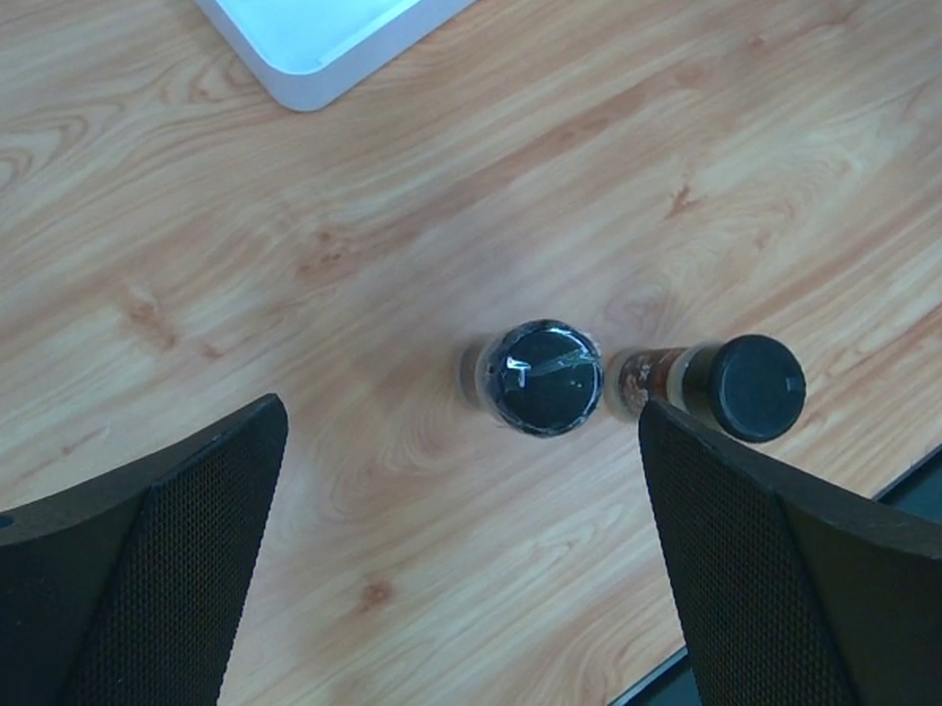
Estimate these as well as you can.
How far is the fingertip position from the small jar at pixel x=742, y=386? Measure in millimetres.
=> Around 129 millimeters.
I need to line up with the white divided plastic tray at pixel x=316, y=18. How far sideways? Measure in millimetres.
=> 76 millimeters left.
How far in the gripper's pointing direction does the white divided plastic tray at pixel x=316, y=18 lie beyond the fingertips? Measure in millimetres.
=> Around 242 millimeters.
